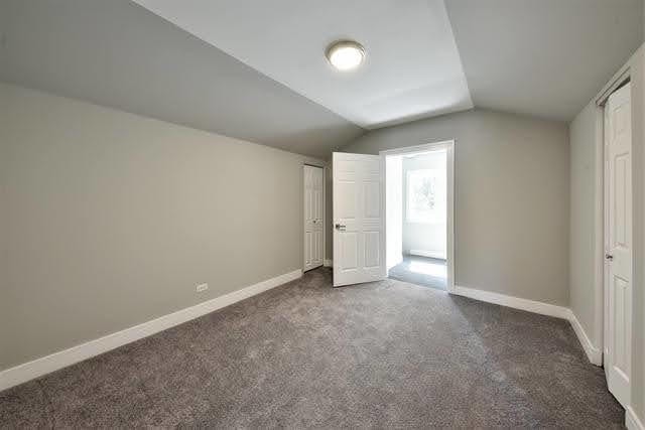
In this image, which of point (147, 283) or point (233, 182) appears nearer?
point (147, 283)

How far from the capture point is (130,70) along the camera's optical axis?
1.75 metres

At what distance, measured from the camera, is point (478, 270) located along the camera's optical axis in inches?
118

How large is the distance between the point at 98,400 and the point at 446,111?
4.32 m

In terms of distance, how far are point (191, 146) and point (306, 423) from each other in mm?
2719

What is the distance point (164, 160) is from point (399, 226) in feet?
13.6

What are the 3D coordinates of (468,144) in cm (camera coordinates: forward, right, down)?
(304, 191, -92)

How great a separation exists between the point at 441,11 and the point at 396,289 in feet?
10.1

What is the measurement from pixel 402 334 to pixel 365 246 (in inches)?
62.4

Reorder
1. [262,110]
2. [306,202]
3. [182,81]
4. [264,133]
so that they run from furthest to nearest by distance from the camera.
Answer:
[306,202] → [264,133] → [262,110] → [182,81]

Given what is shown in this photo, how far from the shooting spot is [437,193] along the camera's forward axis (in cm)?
532

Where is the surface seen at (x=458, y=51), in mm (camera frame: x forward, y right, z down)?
(1803, 1053, -1269)

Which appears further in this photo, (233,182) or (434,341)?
(233,182)

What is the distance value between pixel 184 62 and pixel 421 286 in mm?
3804

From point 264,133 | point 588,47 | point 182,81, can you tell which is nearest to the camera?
point 588,47

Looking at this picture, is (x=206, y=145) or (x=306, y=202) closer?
(x=206, y=145)

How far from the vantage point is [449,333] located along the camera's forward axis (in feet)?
7.38

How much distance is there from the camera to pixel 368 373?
5.71ft

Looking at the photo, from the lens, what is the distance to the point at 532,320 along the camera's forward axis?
246 cm

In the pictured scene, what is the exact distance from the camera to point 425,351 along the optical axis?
1983 mm

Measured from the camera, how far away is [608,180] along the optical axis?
5.53 feet

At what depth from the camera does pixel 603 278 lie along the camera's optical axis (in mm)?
1767

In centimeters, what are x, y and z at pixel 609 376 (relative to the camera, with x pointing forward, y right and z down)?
(155, 192, 108)
